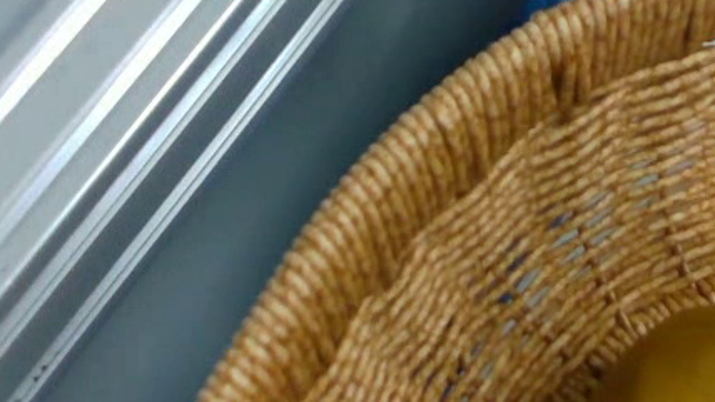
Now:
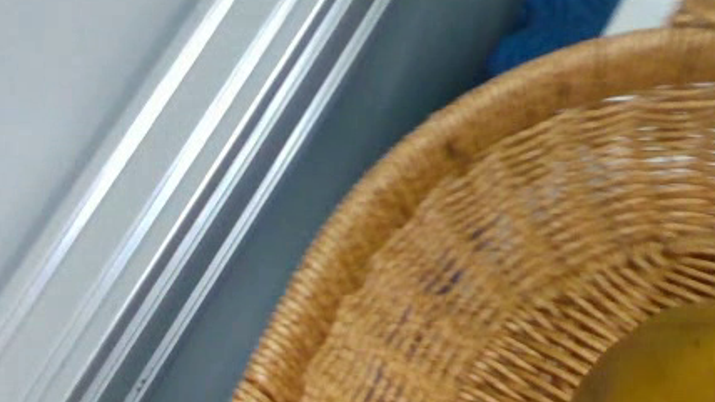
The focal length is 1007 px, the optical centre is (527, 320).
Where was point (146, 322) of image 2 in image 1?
[49, 295]
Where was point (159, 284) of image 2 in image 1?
[73, 244]
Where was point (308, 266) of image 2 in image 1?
[313, 244]
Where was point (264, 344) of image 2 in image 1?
[225, 375]
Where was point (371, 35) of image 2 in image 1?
out of view
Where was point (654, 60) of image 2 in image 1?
out of view
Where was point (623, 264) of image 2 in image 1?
out of view
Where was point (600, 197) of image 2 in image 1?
out of view
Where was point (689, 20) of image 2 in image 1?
out of view
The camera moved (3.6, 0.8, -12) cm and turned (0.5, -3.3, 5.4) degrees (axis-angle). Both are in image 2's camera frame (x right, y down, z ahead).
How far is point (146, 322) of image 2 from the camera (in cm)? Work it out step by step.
In image 1: (49, 295)
Lens distortion: small
Corrected for the turn = (49, 295) rotated by (-0.5, 3.3, -5.4) degrees = (118, 346)
Disparity in x = 118 − 146 = -28 px
Pixels from centre = 118 − 527 = -409 px
Depth = (focal length × move right − pixels from centre × move ahead) / disparity = (1007 × 3.6 − (-409) × (-12)) / (-28) = (3625.2 − 4908) / (-28) = -1282.8 / (-28) = 45.8 cm
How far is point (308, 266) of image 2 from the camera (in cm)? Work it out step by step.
In image 1: (313, 244)
Lens distortion: small
Corrected for the turn = (313, 244) rotated by (-0.5, 3.3, -5.4) degrees = (367, 271)
Disparity in x = 367 − 308 = 59 px
Pixels from centre = 367 − 527 = -160 px
Depth = (focal length × move right − pixels from centre × move ahead) / disparity = (1007 × 3.6 − (-160) × (-12)) / 59 = (3625.2 − 1920) / 59 = 1705.2 / 59 = 28.9 cm
